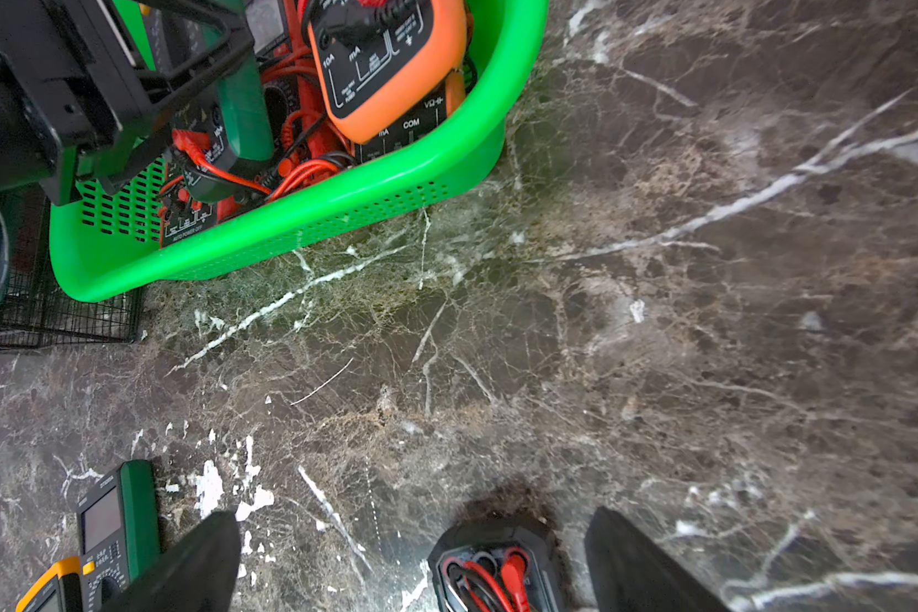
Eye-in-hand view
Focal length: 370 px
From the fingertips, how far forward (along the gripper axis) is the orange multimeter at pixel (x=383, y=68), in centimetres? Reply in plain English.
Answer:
13.1 cm along the approach axis.
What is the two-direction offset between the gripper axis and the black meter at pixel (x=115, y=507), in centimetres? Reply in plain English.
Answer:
In the tool frame, pointing the fingers straight at the black meter at pixel (x=115, y=507) calls for a shift of 26.6 cm to the left and 19.9 cm down.
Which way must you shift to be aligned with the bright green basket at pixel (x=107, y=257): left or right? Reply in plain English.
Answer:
The answer is left.
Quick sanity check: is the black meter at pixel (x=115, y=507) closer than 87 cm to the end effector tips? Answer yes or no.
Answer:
yes
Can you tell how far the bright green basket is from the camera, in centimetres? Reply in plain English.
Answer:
Somewhere near 30.0 cm.
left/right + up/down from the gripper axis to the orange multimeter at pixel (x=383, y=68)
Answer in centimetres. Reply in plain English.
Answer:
It's 1.3 cm to the left and 10.8 cm up.
